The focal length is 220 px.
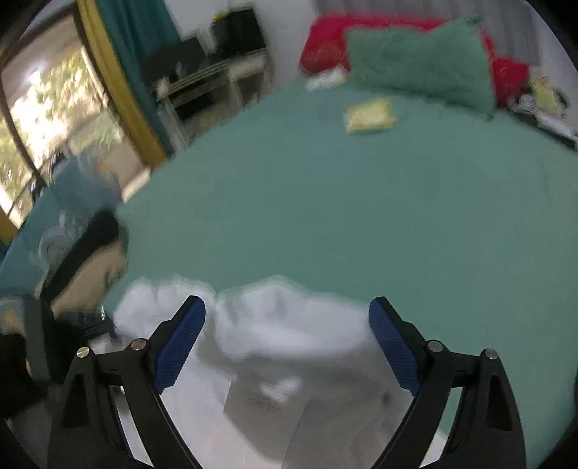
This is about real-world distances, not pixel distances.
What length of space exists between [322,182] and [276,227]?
0.362 ft

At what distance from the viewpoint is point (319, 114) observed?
0.550 m

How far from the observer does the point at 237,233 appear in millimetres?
322

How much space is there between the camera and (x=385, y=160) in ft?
1.122

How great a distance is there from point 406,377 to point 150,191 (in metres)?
0.678

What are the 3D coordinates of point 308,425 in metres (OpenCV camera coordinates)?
(0.018, 0.155, 0.135)

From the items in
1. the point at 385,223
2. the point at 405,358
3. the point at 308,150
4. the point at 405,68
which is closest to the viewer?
the point at 405,358

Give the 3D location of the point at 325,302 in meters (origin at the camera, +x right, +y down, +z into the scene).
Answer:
(0.039, 0.063, 0.213)

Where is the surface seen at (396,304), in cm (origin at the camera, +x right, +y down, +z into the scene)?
(10.8, 6.5, 19.4)

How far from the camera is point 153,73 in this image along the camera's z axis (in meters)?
1.011

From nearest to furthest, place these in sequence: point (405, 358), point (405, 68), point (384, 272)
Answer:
1. point (405, 358)
2. point (384, 272)
3. point (405, 68)

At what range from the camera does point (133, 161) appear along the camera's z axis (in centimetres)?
137.3

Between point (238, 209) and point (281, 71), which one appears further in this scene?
point (281, 71)

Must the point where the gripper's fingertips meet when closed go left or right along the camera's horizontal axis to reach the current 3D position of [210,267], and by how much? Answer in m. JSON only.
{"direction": "left", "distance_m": 0.106}

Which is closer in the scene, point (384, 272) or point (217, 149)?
point (384, 272)

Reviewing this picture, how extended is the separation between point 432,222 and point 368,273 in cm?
11.5

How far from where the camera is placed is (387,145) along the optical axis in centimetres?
36.9

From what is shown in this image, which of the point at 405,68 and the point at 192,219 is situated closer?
the point at 192,219

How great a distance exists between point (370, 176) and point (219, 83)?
1.459m

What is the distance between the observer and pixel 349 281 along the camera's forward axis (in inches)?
8.89

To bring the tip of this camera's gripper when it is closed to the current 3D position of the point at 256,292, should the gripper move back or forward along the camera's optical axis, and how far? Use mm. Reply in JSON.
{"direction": "forward", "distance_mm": 100}

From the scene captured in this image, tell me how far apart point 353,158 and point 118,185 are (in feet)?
3.319

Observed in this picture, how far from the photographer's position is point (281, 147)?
0.465 m

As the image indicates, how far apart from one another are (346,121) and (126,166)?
5.563 feet

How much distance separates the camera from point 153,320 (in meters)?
0.227

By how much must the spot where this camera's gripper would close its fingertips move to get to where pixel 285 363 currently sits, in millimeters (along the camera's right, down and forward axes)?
(-2, 76, 50)

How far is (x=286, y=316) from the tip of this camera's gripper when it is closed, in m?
0.089
